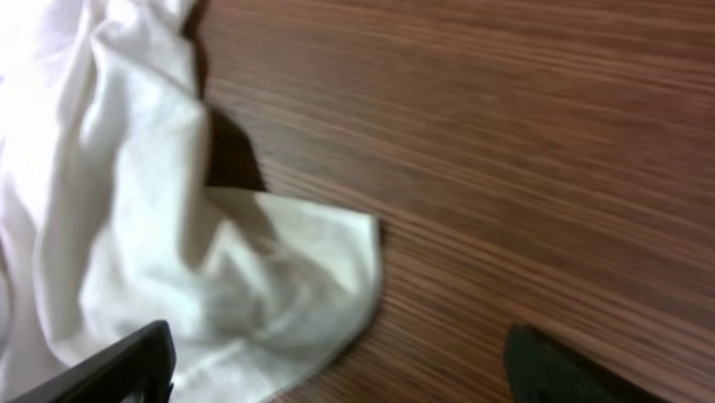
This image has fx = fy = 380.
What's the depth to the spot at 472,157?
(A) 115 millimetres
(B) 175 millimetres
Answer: A
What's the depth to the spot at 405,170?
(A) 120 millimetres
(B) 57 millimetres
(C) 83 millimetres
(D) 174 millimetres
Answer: A
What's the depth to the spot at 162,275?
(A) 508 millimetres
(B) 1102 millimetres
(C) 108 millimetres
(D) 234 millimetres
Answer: C
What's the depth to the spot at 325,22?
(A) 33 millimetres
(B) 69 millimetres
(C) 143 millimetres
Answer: C
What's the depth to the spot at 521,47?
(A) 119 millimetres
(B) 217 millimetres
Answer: A
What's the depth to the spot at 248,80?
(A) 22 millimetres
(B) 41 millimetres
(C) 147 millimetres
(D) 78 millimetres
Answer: C
